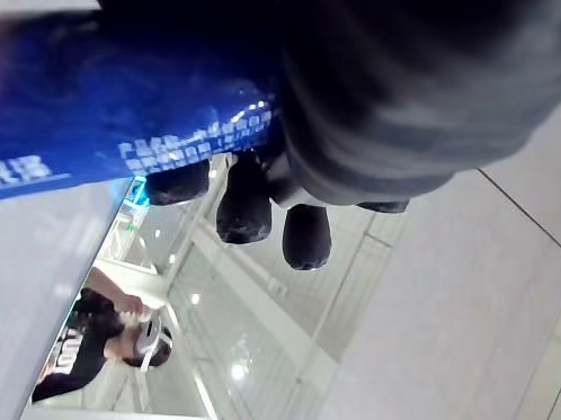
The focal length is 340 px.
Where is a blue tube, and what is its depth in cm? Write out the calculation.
Pixel: (61, 100)
Opposite edges: (97, 12), (102, 179)
Span in pixels = sqrt((102 - 97)^2 + (179 - 12)^2) = 167 px
Real span ≈ 3.8 cm
Depth = focal length * real span / span in pixels = 340 * 3.8 / 167 = 7.7 cm
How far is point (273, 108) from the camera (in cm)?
9.5
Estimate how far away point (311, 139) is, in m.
0.082
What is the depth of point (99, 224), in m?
0.508
